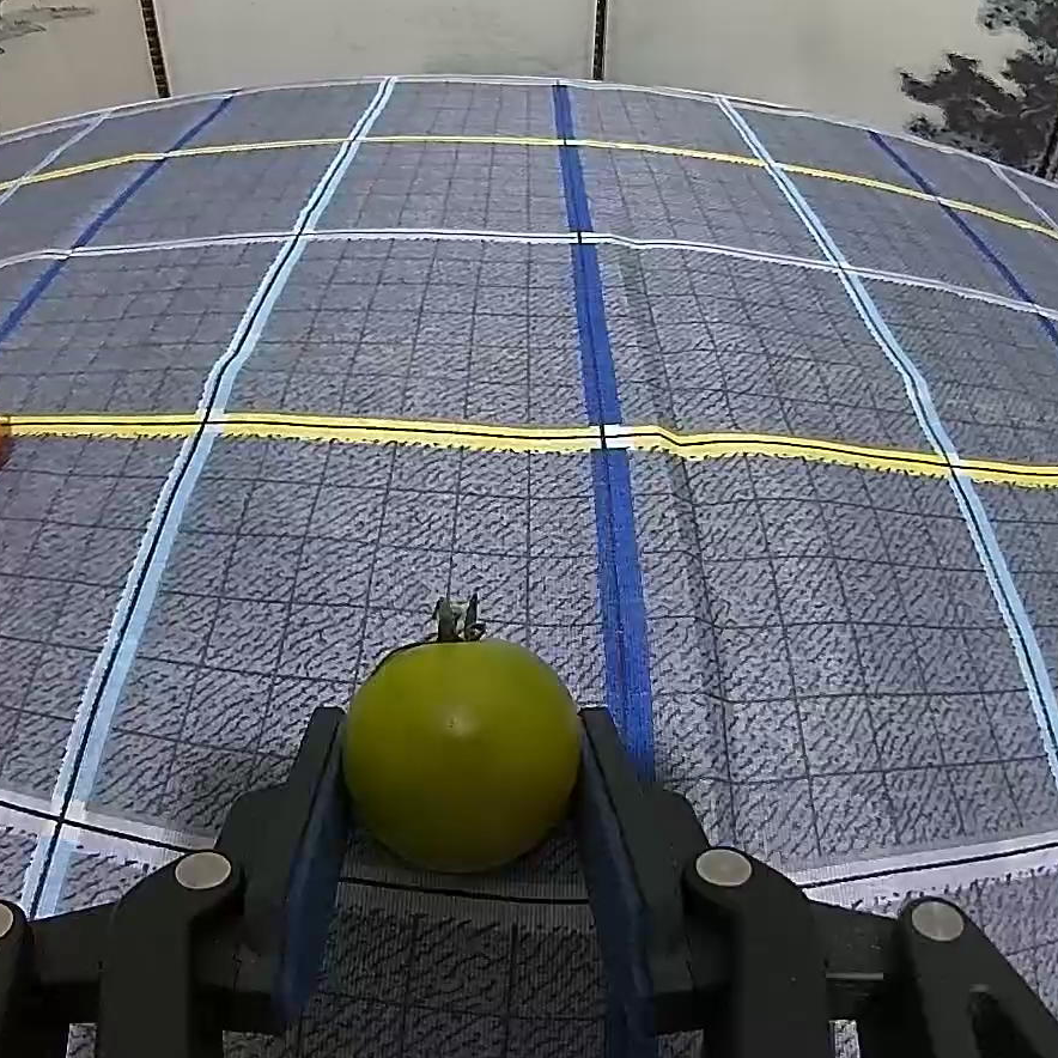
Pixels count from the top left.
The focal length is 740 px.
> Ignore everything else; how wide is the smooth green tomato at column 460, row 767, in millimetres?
36 millimetres
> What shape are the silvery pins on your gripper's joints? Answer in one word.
Round
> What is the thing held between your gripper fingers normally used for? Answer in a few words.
Eating or cooking
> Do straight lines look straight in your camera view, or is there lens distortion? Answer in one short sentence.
The wide-angle view looks distorted, with the cloth's far edge appearing curved.
